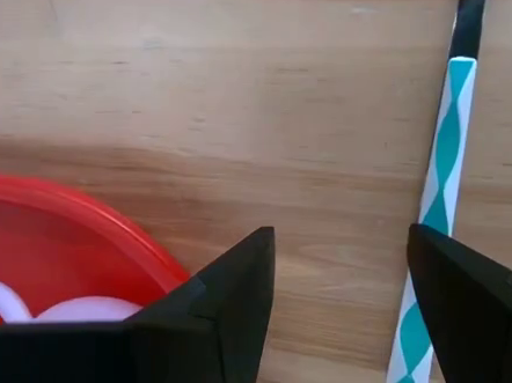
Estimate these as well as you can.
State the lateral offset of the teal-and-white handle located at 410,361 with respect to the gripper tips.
That's 1.0 in to the right.
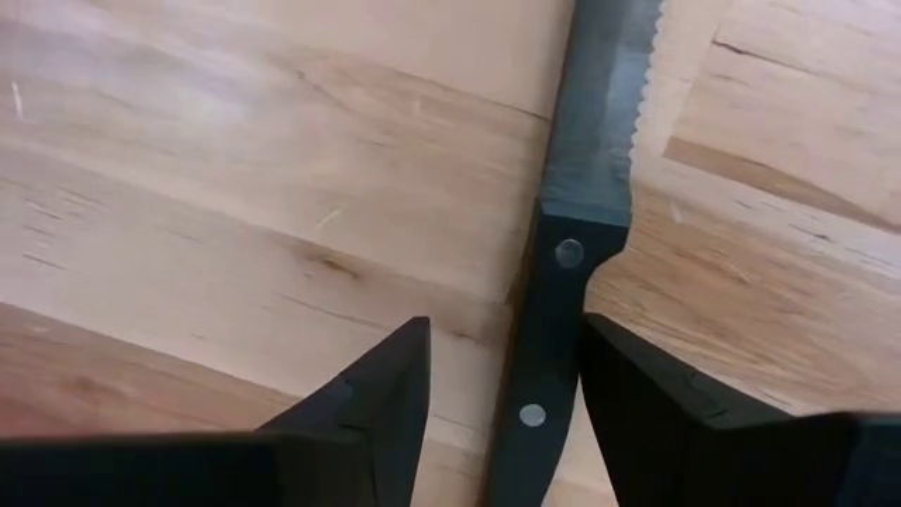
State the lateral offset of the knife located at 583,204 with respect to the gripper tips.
That's 0.4 in to the right.
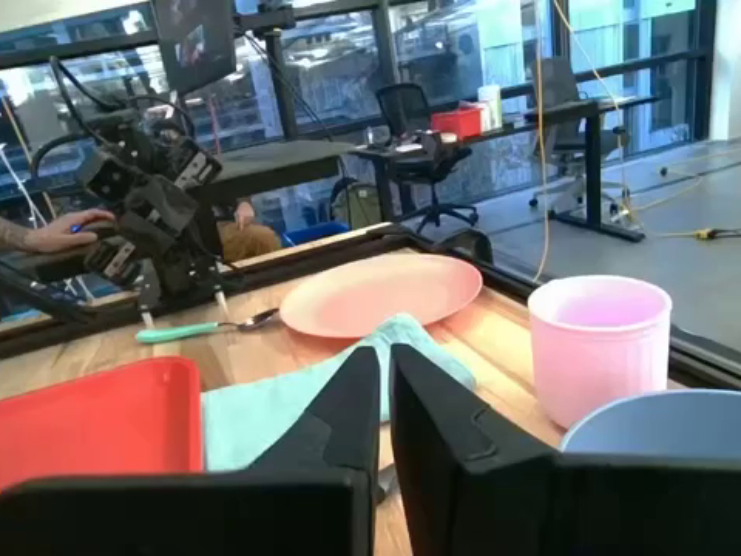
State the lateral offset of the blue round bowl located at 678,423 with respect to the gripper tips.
That's 6.8 in to the right.
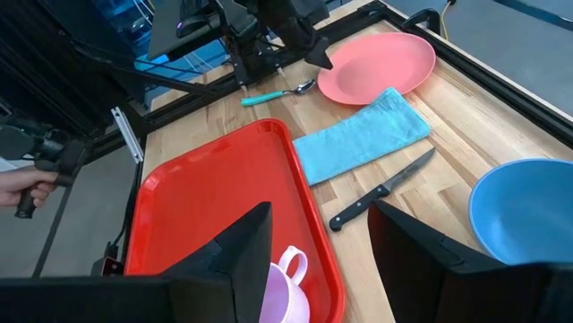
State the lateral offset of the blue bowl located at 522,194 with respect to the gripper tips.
That's 10.7 in to the right.
